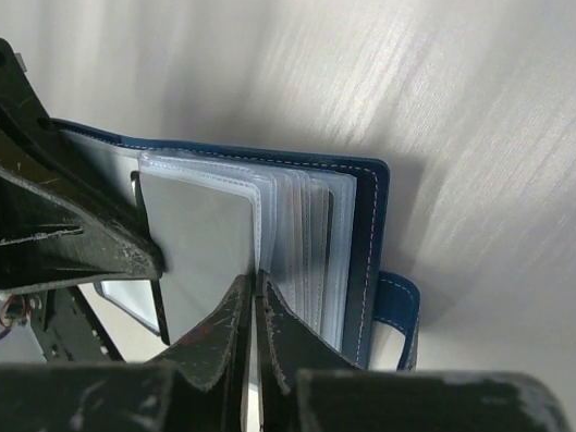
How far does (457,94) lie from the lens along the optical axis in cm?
13.4

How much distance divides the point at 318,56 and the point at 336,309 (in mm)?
96

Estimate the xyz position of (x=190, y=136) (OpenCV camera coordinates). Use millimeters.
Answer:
(-52, -42, 227)

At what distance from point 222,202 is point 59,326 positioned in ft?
1.107

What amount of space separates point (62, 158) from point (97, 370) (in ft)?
0.534

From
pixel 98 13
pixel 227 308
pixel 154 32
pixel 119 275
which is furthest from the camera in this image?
pixel 98 13

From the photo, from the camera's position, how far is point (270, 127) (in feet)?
0.614

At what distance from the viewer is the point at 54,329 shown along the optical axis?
1.318 ft

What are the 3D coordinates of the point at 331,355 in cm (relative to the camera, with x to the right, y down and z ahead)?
(0.8, 2.6, 8.1)

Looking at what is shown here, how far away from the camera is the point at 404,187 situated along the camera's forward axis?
0.149 meters

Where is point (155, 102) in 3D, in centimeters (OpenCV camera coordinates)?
(-7.7, -6.5, 24.4)

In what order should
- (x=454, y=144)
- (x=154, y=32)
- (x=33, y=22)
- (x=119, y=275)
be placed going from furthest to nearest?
(x=33, y=22)
(x=154, y=32)
(x=119, y=275)
(x=454, y=144)

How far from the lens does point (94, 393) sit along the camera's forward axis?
31mm

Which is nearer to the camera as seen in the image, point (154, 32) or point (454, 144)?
point (454, 144)

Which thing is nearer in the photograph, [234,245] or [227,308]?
[227,308]

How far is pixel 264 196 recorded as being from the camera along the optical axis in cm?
13.8

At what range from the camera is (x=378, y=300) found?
0.159m

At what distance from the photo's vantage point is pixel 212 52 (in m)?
0.206

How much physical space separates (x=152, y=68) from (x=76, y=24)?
10.7cm

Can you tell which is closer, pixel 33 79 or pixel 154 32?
pixel 154 32

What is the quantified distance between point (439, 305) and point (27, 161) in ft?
0.531

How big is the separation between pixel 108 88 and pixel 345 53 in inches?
7.37

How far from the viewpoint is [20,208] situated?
6.71 inches
